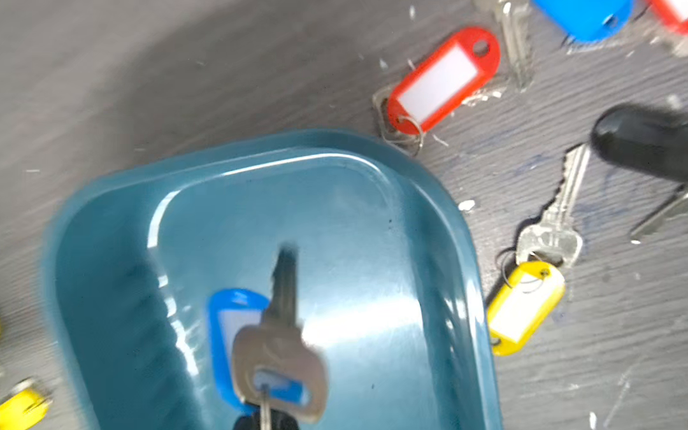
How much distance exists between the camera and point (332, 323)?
22.2cm

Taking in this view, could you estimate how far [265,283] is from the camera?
21.8 cm

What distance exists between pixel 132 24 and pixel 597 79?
7.87 inches

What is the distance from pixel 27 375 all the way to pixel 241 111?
0.761 ft

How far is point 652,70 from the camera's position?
17.8 cm

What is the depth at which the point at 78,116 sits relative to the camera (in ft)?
0.67

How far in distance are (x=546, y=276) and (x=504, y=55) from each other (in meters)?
0.09

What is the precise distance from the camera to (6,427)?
279 mm

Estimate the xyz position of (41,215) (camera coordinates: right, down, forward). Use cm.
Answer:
(-17.6, 0.1, 22.6)

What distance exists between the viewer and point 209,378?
0.790 feet

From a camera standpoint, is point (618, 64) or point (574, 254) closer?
point (618, 64)

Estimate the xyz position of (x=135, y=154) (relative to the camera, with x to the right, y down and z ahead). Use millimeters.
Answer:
(-109, -29, 208)

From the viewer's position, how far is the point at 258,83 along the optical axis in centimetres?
19.1

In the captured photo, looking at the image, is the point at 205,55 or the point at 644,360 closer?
the point at 205,55

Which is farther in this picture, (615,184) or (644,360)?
(644,360)

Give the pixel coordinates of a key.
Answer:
(281, 371)

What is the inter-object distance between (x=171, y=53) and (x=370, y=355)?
171 mm

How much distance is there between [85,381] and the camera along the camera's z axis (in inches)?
6.80
